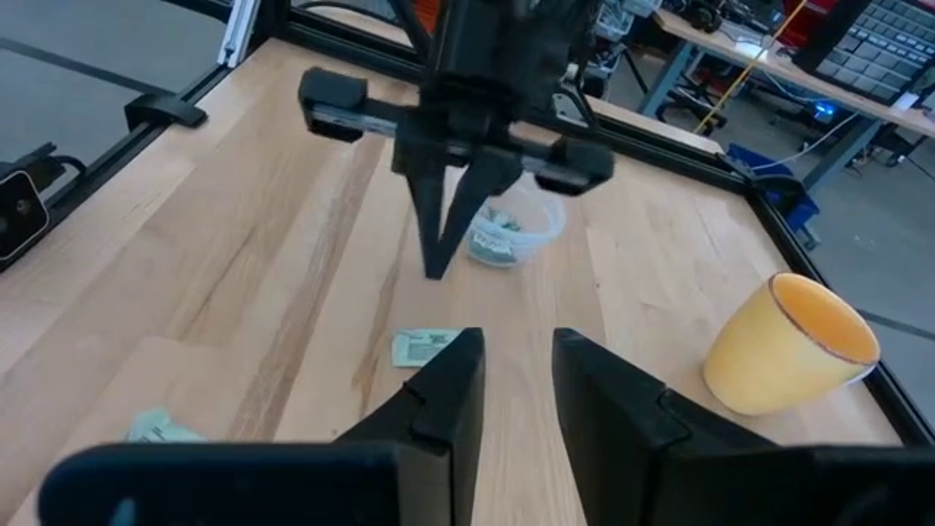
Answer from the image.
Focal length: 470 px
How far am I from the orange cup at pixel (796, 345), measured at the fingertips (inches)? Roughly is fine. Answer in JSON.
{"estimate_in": 12}

